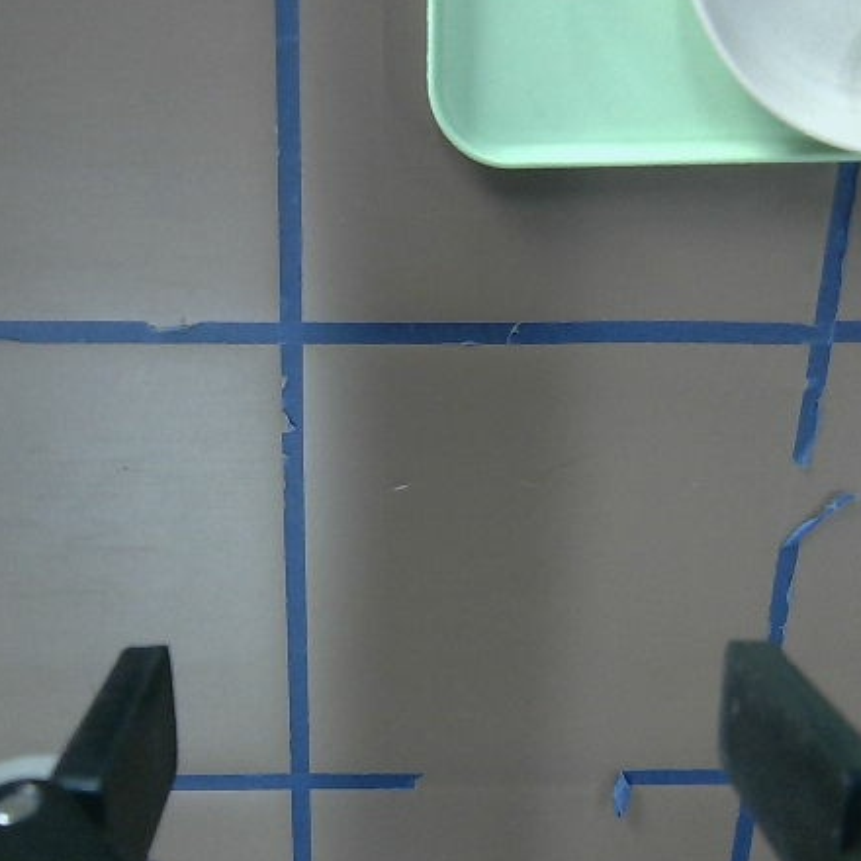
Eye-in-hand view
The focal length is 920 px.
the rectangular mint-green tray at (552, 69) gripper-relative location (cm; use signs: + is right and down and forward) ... +5.4, -14.4, +25.5
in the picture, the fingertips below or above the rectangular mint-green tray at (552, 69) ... below
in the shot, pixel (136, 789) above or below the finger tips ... below
